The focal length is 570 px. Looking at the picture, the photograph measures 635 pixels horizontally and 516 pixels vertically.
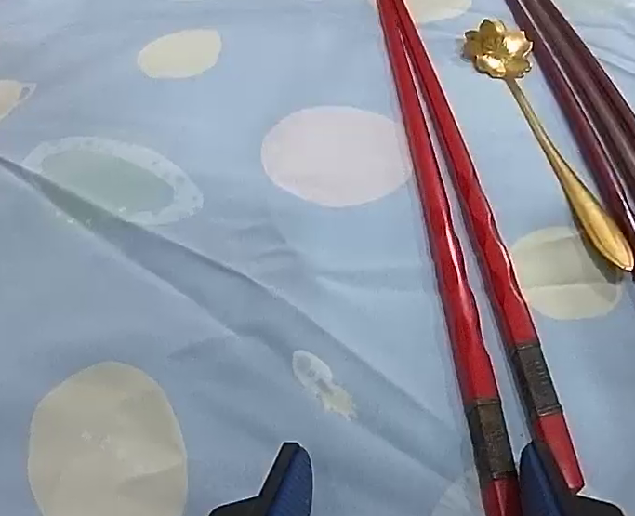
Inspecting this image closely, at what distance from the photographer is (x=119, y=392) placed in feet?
0.454

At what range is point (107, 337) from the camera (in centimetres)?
14.7

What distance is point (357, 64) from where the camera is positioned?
0.681 ft

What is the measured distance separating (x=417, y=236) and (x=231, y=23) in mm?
134

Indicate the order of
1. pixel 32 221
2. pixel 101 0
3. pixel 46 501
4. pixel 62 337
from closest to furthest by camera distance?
pixel 46 501
pixel 62 337
pixel 32 221
pixel 101 0

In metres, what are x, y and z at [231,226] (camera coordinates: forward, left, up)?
(0.166, 0.025, 0.009)

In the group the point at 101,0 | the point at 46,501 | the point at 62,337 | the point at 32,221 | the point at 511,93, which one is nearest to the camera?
the point at 46,501

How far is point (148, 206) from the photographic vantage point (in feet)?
0.563

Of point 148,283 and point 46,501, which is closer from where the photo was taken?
point 46,501

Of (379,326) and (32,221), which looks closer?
(379,326)

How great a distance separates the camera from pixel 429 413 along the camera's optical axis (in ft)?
0.430

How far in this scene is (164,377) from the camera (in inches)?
5.52

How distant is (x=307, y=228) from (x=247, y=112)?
56 millimetres

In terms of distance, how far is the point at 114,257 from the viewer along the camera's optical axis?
16.2cm

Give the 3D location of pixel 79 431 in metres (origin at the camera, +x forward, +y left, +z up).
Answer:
(0.133, 0.062, -0.042)

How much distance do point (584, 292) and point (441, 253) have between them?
4.3 centimetres

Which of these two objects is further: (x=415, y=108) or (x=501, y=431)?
(x=415, y=108)

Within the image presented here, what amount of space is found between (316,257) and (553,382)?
0.236 ft

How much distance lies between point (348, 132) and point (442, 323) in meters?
0.075

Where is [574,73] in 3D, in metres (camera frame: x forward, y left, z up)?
(0.202, -0.099, 0.075)

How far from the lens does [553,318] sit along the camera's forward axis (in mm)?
144

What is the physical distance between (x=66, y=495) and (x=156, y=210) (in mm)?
87

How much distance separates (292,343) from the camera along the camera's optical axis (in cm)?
14.4
